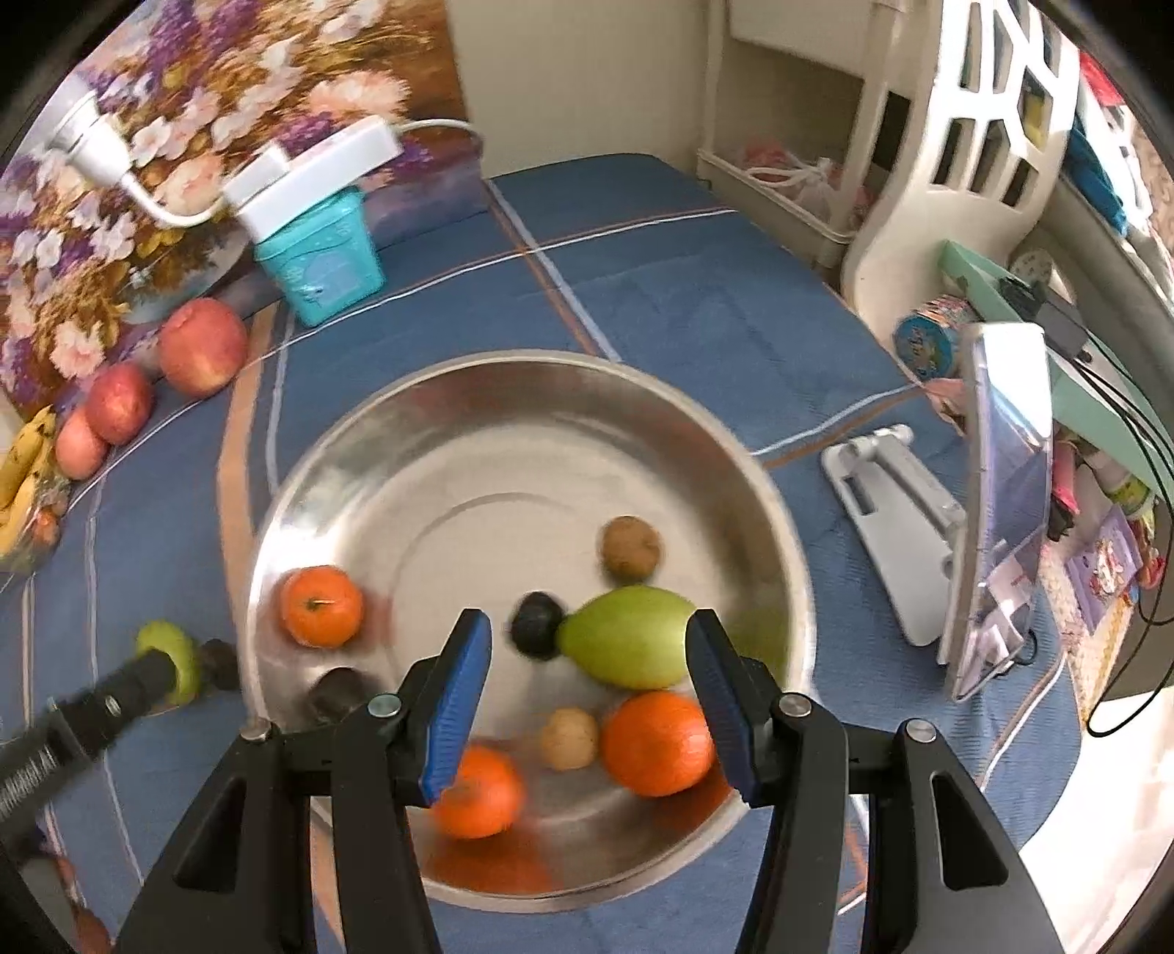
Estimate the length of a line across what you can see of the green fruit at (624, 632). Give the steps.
Real size ≈ 3.6 cm
Endpoints: (618, 685), (630, 585)
Size in the image = √((630 - 618)² + (685 - 585)²) = 101 px
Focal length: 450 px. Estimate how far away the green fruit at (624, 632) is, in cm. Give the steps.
Distance from the camera = focal length · real size / size in the image = 450 · 3.6 / 101 = 16.0 cm
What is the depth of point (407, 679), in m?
0.085
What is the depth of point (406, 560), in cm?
19.8
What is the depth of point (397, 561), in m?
0.197
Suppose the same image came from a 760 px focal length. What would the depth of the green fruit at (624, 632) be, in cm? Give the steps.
Distance from the camera = focal length · real size / size in the image = 760 · 3.6 / 101 = 27.1 cm
